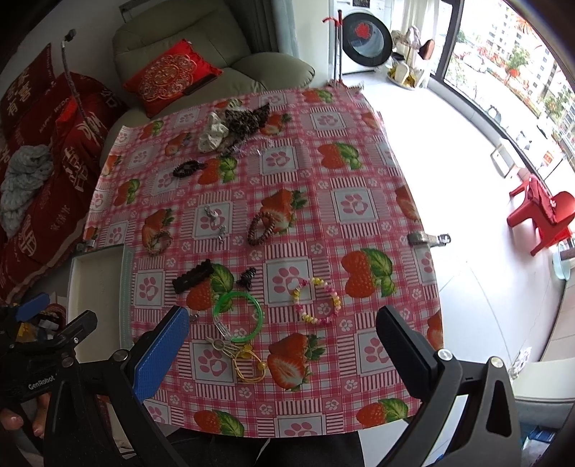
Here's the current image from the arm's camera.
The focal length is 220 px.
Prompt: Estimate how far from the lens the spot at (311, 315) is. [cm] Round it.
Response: Maybe 31 cm.

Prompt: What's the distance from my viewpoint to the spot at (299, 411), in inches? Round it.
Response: It's about 10 in away.

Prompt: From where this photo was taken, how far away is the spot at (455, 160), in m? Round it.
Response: 1.11 m from the camera.

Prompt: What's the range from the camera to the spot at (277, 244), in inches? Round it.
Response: 14 in, roughly.

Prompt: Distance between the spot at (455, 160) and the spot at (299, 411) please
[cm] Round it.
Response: Looks like 169 cm.

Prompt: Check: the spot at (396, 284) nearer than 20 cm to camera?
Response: No

